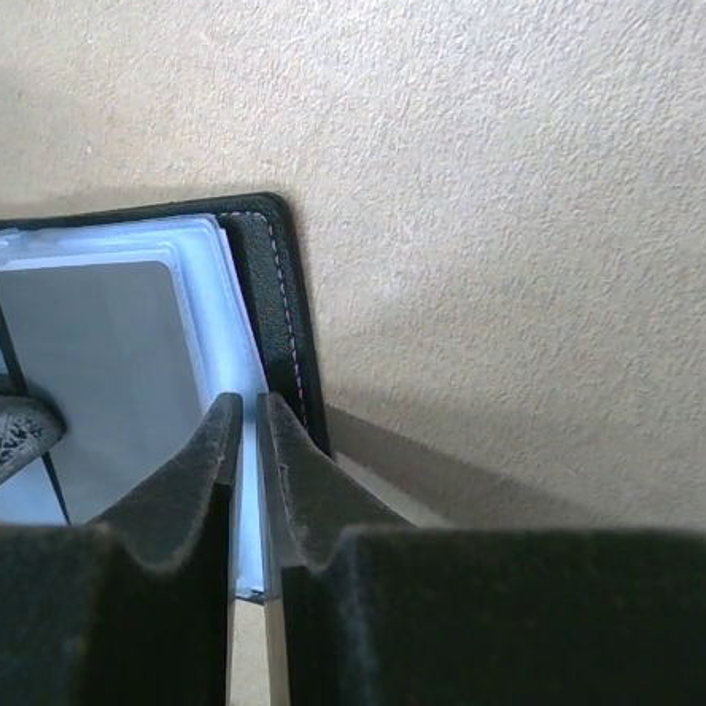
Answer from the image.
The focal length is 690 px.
- How much more forward travel do the fingers need to be level with the grey card near x=88, y=323, in millimetres?
- 24mm
- Determine whether the gripper is lined up with the grey card near x=88, y=323 to a tolerance of 20mm.
- no
